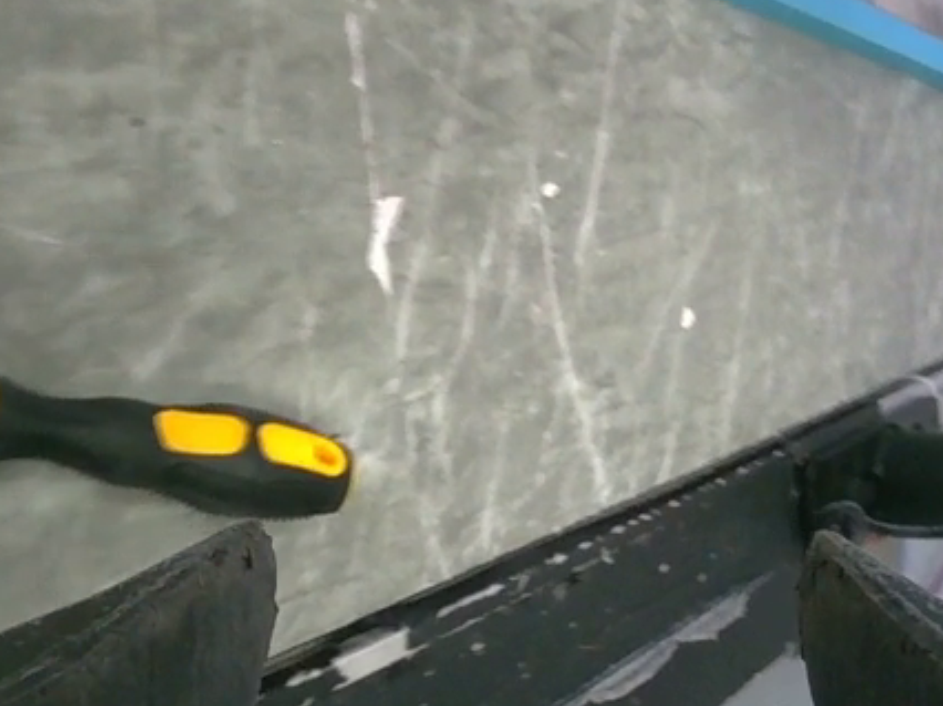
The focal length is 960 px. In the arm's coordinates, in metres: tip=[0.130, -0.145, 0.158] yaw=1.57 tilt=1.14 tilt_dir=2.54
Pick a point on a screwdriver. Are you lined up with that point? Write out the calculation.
Screwdriver: pixel (242, 463)
Going straight down, the gripper lands at: (116, 482)
Gap right in the image ≈ 0.027 m
Gap up in the image ≈ 0.004 m
Image right, in the arm's axes = (cos(yaw), sin(yaw)) = (cos(1.57), sin(1.57)) = (0.001, 1.000)
Image up, in the arm's axes = (-sin(yaw), cos(yaw)) = (-1.000, 0.001)
Move = gap right · image right + gap up · image up = 0.027 · (0.001, 1.000) + 0.004 · (-1.000, 0.001) = (-0.004, 0.027) m
New position = tip + move = (0.130, -0.145) + (-0.004, 0.027) = (0.126, -0.118) m
Distance to move = √((-0.004)² + 0.027²) = 0.027 m
Lined up (within 0.02 m)? 0.027 ≥ 0.02, so no
